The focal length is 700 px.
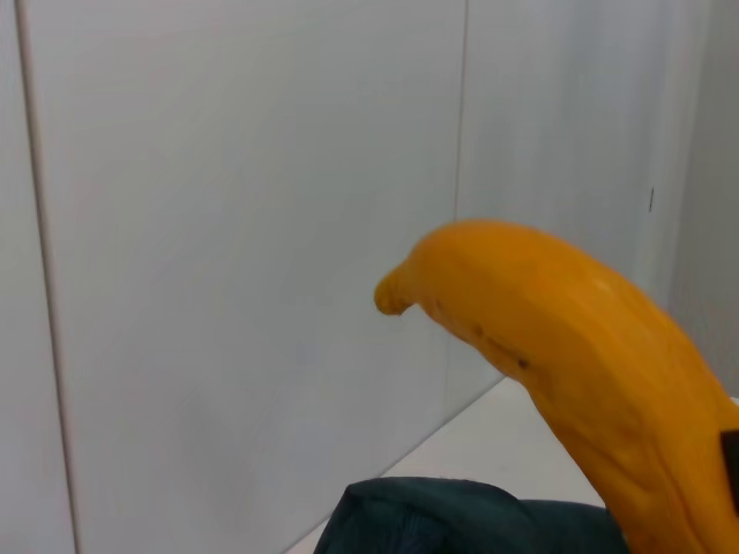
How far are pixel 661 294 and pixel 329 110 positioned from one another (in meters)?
1.227

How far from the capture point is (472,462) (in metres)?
0.595

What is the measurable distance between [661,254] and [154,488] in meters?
1.238

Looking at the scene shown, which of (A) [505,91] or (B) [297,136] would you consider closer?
(B) [297,136]

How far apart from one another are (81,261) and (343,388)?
0.786 ft

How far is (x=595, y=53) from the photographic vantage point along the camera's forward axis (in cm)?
83.0

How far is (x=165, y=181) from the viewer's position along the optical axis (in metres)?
0.335

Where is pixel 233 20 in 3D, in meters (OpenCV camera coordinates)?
(-0.064, -0.130, 0.353)

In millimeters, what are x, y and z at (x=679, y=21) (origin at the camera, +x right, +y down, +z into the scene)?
(521, -426, 1166)

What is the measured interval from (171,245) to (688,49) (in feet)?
3.973

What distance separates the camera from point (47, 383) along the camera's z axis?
302mm

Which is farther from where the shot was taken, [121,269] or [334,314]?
[334,314]

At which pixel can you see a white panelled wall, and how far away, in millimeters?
(230, 230), 377 millimeters

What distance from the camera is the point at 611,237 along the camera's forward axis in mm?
1042

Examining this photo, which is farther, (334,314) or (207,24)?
(334,314)

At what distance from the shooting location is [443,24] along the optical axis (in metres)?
0.528

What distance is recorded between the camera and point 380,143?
484 mm

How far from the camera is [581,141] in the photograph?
844mm
